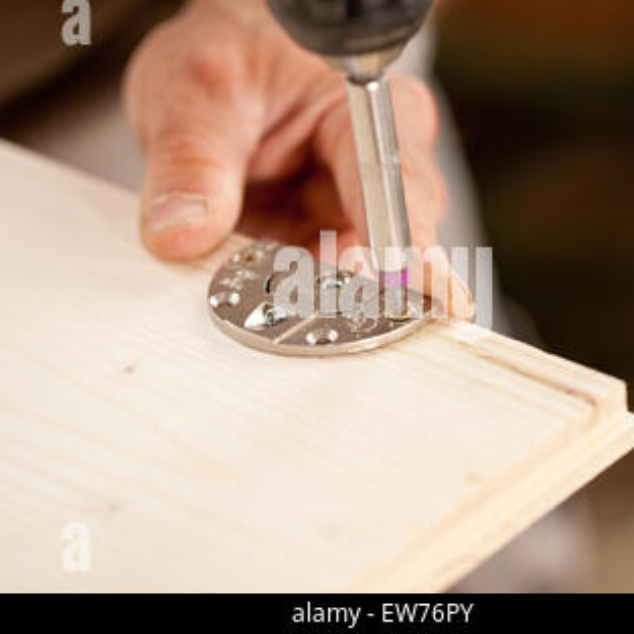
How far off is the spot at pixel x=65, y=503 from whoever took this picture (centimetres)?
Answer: approx. 47.9 centimeters
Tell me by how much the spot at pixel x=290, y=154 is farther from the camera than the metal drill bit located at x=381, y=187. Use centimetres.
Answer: approx. 21.4 centimeters
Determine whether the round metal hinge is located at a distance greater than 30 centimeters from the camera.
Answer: yes
